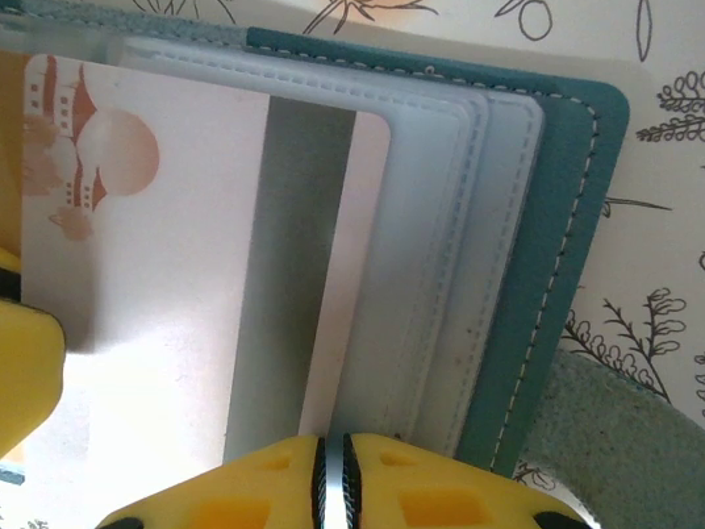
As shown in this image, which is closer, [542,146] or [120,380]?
[542,146]

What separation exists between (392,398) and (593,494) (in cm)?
3.5

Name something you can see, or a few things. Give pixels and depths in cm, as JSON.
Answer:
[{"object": "card holder", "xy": [570, 209], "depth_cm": 7.5}]

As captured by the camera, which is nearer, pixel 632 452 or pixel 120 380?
pixel 632 452

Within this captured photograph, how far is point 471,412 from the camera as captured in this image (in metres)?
0.085

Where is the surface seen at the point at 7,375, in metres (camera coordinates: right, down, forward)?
(-0.049, 0.016, 0.070)

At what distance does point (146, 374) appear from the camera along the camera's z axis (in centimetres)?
10.0

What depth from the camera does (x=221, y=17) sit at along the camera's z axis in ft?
0.280

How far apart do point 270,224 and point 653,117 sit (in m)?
0.059

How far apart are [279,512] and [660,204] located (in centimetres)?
7.0

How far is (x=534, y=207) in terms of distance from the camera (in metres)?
0.075

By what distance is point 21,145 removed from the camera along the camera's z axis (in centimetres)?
8.8

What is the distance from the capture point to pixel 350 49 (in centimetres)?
7.9

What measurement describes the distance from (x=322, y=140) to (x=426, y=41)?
0.023m

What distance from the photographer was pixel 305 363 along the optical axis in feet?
0.292

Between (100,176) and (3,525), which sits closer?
(100,176)

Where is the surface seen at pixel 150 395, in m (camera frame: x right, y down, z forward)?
(-0.041, 0.026, 0.102)

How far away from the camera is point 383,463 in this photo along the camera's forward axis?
0.077m
